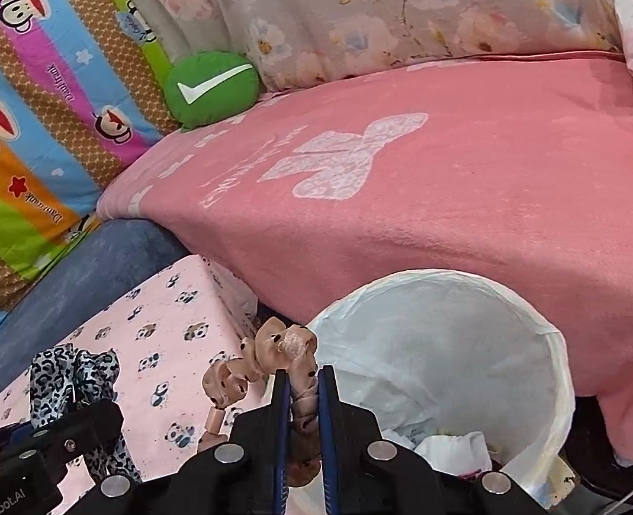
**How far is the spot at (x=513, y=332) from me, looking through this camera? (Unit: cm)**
28.6cm.

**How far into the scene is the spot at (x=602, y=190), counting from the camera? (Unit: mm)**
294mm.

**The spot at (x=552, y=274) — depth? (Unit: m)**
0.274m.

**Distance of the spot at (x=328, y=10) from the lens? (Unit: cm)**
86.7cm.

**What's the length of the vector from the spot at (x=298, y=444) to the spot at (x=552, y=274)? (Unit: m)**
0.273m.

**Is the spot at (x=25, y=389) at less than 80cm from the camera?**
Yep.

